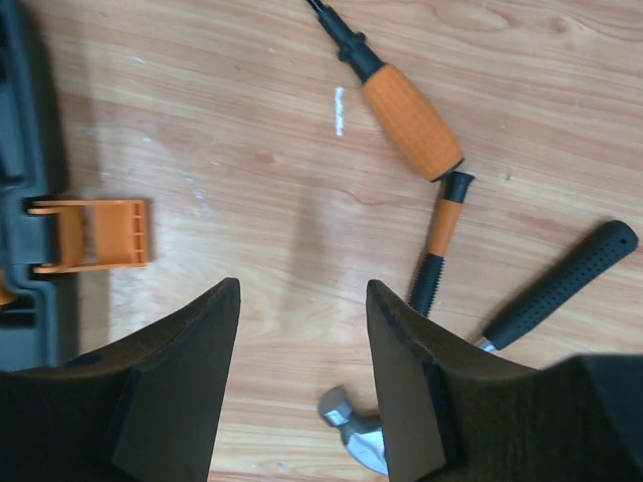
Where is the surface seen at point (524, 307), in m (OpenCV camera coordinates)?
(0.122, 0.041, 0.230)

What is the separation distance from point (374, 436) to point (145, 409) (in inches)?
7.52

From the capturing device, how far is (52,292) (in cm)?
18.2

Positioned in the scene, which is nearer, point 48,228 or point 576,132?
point 48,228

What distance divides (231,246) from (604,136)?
23.2cm

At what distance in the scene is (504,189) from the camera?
23.2 centimetres

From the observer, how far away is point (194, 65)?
204 millimetres

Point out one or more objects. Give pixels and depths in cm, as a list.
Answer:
- orange-handled screwdriver [402, 110]: 19.6 cm
- latch [90, 234]: 20.7 cm

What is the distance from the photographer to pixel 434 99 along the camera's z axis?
22.0 cm

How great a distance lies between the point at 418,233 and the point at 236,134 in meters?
0.118

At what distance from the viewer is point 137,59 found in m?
0.201

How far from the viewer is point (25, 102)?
0.170 meters

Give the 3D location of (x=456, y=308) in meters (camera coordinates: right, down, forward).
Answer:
(0.085, 0.043, 0.240)

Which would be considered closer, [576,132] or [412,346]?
[412,346]

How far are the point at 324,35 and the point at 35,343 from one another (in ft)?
0.705

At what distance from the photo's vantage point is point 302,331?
0.232 metres

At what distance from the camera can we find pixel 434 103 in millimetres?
220

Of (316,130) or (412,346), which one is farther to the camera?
(316,130)
